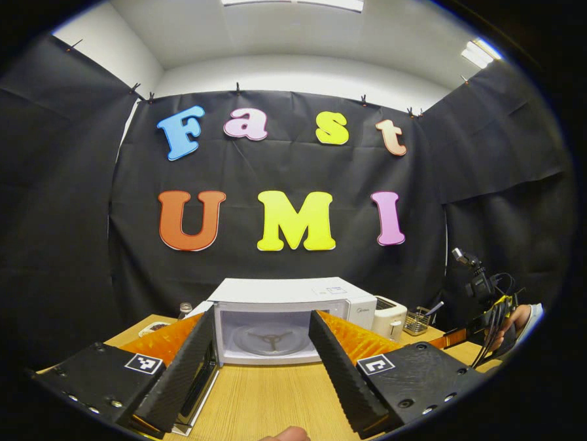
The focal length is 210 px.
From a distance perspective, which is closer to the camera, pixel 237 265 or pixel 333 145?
pixel 237 265

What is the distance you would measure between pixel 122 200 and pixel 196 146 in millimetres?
453

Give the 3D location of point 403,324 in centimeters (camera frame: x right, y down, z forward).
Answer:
(32.6, 32.8, 47.0)

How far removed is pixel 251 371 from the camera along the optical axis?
396mm

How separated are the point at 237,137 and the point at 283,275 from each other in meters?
0.736

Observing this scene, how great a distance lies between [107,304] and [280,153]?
1.119 meters

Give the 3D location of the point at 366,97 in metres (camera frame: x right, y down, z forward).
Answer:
(0.506, -0.898, 1.086)

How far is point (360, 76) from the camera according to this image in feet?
3.657

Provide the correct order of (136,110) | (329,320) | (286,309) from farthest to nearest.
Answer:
1. (136,110)
2. (286,309)
3. (329,320)

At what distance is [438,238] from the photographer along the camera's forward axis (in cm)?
93.2

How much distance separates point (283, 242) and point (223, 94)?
3.169ft

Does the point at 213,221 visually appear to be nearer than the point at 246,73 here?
Yes

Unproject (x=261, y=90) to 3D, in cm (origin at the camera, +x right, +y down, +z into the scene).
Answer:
(-16.0, -88.3, 101.3)

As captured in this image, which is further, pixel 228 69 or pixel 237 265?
pixel 228 69

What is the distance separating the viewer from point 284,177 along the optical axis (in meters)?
0.911

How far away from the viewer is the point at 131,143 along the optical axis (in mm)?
743

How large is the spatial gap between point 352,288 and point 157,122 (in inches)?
46.76

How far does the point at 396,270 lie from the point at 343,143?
761 mm

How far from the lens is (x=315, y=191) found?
3.057 feet

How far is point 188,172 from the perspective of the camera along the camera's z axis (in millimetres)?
819

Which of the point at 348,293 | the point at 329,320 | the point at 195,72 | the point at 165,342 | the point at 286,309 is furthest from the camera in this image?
the point at 195,72

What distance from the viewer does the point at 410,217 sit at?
0.960 m

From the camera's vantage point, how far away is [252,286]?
0.549m
